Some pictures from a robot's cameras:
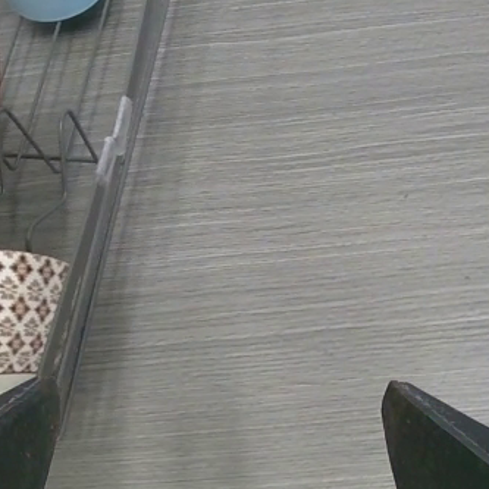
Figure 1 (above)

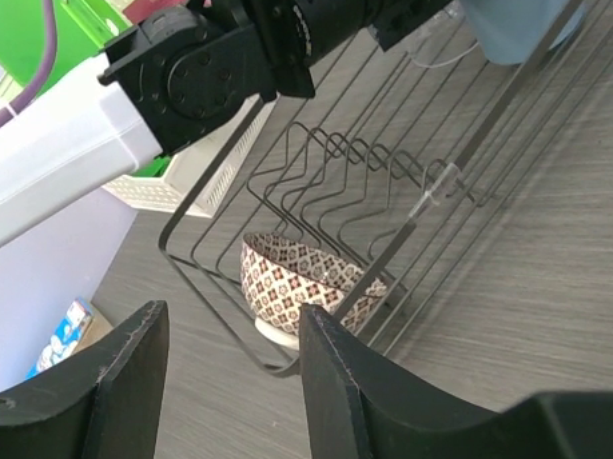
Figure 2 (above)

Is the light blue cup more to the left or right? Right
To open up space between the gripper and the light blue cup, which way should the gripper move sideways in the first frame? Right
